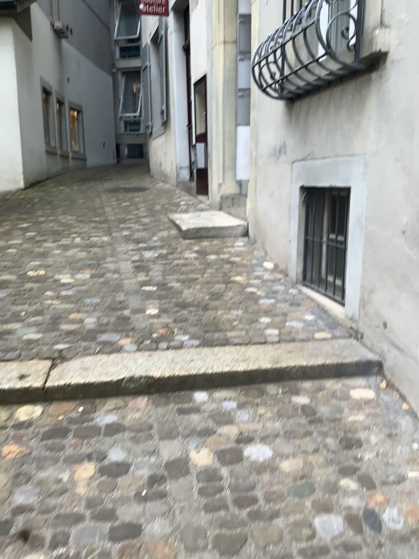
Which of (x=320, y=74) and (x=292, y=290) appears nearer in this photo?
(x=320, y=74)

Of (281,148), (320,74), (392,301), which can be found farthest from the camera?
(281,148)

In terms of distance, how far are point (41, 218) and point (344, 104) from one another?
3.47 meters

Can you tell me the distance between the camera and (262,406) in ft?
7.11

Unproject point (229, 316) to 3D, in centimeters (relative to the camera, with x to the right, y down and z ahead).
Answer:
(13, 27, 289)

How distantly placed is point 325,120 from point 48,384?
2276mm

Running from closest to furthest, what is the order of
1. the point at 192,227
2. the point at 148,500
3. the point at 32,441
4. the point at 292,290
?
1. the point at 148,500
2. the point at 32,441
3. the point at 292,290
4. the point at 192,227

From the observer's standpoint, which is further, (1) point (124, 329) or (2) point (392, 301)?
(1) point (124, 329)

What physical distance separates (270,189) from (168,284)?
4.28ft

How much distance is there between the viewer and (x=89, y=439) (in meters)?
1.94

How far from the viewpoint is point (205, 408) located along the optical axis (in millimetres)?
2145

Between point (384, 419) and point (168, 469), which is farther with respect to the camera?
point (384, 419)

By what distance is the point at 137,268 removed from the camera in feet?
11.9

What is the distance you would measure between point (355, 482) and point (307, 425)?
0.33 metres

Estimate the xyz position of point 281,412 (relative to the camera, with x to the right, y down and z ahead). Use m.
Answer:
(0.33, 0.64, 2.13)

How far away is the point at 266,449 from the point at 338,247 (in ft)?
5.69

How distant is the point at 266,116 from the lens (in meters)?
4.02

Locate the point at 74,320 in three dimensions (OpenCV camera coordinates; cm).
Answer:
(-80, 28, 278)

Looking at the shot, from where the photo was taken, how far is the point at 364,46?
234 centimetres

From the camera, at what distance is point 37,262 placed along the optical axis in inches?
145

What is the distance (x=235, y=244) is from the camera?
427 centimetres

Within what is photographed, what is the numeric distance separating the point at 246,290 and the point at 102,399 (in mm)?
1446

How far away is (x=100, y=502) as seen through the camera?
1656 mm
